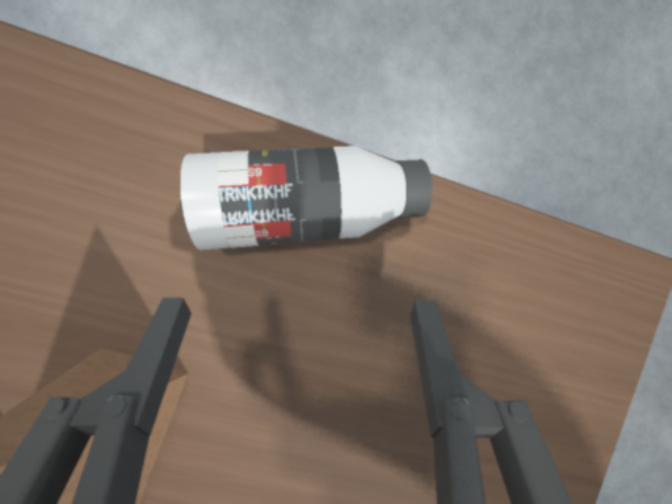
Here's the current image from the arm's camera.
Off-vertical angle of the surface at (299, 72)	90°
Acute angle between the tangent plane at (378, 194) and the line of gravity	65°
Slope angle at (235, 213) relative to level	18°
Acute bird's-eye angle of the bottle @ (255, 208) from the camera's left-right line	4°
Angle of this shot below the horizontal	81°
